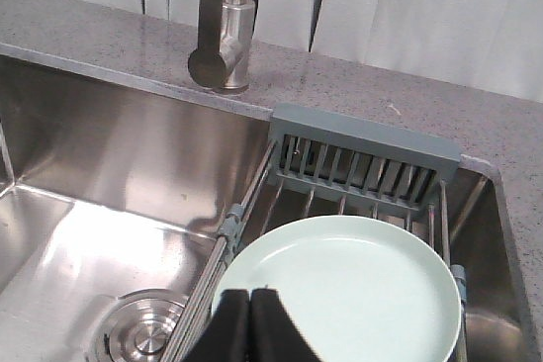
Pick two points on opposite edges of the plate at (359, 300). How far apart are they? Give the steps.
True size ≈ 17.8 cm
Edge pixels: (259, 238), (448, 356)
Apparent size = √((448 - 259)² + (356 - 238)²) = 223 px
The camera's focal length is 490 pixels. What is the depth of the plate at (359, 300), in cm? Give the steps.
Depth = focal length · true size / apparent size = 490 · 17.8 / 223 = 39.1 cm
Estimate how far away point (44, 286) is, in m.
0.576
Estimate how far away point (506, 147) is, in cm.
51.1
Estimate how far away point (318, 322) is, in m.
0.380
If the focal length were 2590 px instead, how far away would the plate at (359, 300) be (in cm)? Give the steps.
Depth = focal length · true size / apparent size = 2590 · 17.8 / 223 = 206.7 cm
